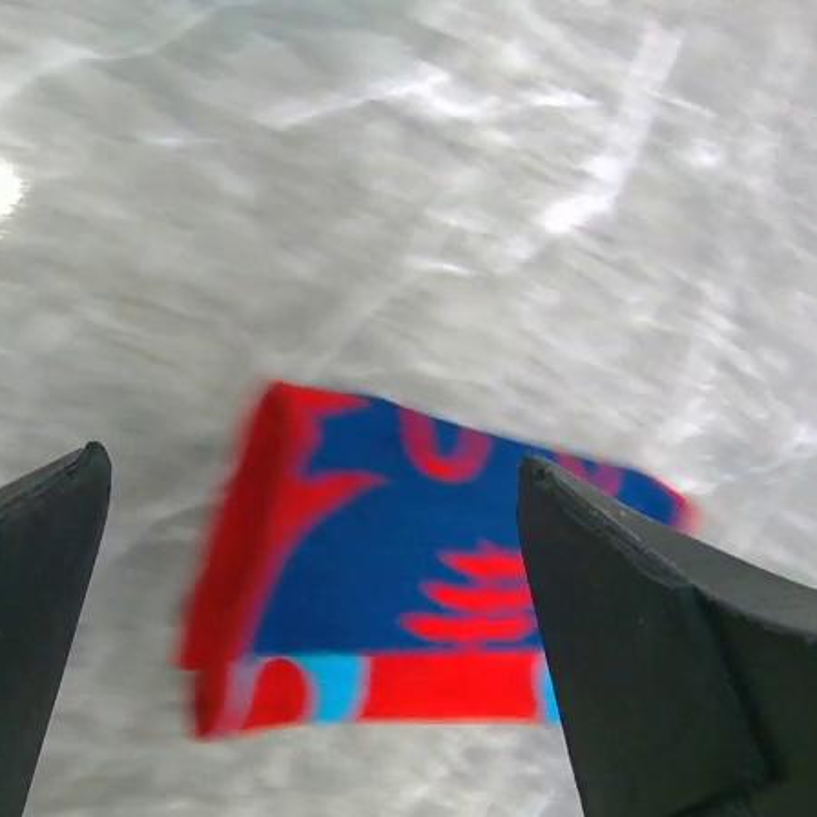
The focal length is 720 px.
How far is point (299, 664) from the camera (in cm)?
28.7
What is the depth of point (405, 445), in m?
0.296
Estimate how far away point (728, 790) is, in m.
0.072
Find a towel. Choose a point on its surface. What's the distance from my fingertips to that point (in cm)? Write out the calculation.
Where the fingertips would meet: pixel (310, 469), depth ≈ 14.9 cm
Towel: pixel (360, 597), depth ≈ 29.8 cm
Forward = object depth - fingertip depth = 29.8 - 14.9 = 14.9 cm
Right of the fingertips ≈ 1.5 cm
Down from the fingertips ≈ 7.1 cm
Distance = √(forward² + right² + down²) = √(14.9² + 1.5² + 7.1²) = 16.6 cm
